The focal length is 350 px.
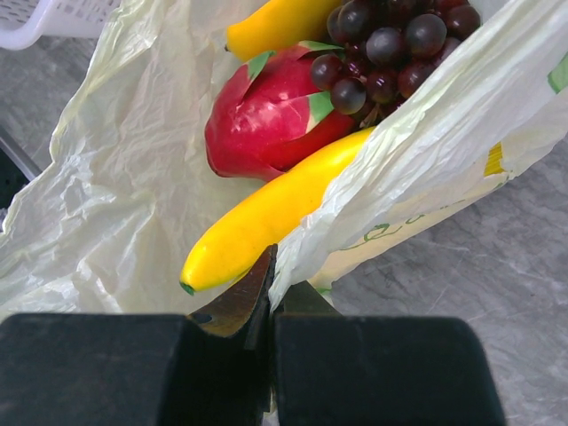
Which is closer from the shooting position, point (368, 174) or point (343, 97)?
point (368, 174)

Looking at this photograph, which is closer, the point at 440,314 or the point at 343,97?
the point at 343,97

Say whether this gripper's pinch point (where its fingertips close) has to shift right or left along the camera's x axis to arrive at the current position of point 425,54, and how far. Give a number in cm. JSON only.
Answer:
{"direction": "right", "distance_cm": 7.5}

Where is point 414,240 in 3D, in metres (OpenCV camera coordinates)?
(0.108, 0.025, 0.303)

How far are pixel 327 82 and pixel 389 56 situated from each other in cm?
4.0

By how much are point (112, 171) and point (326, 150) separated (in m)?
0.133

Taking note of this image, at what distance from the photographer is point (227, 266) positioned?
7.21 inches

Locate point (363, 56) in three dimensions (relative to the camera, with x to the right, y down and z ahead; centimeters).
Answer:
(4.2, -9.0, 20.2)

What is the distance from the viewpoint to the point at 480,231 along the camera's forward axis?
0.289 metres

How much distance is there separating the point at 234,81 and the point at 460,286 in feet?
0.809

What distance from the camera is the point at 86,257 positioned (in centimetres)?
20.1

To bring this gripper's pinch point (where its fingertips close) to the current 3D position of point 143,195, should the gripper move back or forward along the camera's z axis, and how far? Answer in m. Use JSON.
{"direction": "forward", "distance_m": 0.076}

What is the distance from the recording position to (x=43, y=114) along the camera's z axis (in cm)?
39.5

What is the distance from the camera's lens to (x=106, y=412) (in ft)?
0.094

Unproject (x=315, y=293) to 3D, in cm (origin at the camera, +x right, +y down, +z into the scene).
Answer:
(0.7, 2.2, 9.4)

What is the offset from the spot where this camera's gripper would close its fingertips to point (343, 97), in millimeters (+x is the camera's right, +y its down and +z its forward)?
(36, -85, 53)

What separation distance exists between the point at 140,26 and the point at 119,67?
0.090ft

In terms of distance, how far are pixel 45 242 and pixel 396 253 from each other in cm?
25.9

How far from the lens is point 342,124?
228 mm

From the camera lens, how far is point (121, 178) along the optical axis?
21.8 cm

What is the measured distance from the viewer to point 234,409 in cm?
6.0

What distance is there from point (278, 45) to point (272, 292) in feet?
0.706

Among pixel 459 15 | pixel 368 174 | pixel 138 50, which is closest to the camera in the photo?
pixel 368 174

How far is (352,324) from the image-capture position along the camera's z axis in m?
0.033

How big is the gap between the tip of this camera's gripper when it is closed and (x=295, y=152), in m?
0.097

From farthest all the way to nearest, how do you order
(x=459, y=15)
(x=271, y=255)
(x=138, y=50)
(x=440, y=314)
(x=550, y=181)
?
(x=440, y=314), (x=550, y=181), (x=138, y=50), (x=459, y=15), (x=271, y=255)

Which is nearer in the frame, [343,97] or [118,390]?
[118,390]
